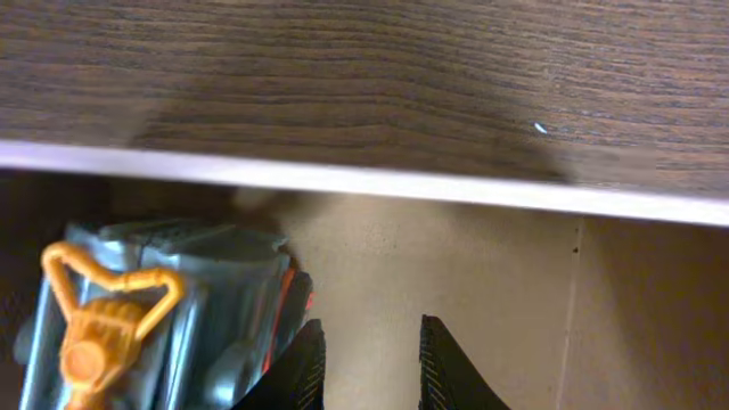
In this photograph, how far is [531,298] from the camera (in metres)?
0.148

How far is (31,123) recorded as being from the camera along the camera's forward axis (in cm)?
14.3

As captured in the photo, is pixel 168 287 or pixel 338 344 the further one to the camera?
pixel 338 344

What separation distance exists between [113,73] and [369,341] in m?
0.145

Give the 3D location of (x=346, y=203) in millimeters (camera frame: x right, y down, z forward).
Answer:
(-5, 0, 142)

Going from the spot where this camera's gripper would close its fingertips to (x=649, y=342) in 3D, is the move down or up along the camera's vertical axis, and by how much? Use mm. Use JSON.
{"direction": "down", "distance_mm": 22}

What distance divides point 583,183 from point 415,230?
71mm

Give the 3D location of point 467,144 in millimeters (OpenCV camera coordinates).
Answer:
(42, -23, 144)

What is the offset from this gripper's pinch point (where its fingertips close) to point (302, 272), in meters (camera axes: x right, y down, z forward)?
(-0.022, -0.008, 0.048)

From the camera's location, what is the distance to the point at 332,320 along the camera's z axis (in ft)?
0.478

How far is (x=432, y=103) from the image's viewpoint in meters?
0.143

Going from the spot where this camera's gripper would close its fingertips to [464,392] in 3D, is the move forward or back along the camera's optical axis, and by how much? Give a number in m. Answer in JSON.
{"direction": "back", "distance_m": 0.035}

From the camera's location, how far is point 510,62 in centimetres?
14.3

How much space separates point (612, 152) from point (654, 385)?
0.097 m

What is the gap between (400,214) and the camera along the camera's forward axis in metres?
0.143

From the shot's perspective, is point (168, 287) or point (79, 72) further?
point (79, 72)

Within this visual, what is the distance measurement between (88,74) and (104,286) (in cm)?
9.5

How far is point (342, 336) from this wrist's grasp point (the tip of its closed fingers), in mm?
55

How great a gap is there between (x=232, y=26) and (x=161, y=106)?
0.041 metres

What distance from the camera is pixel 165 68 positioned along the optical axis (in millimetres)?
141

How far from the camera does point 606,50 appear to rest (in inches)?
5.69

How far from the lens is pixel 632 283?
0.149 m

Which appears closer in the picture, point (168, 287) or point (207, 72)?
point (168, 287)

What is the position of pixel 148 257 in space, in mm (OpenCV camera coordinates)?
(-57, 15, 98)

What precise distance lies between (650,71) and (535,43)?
0.158 feet
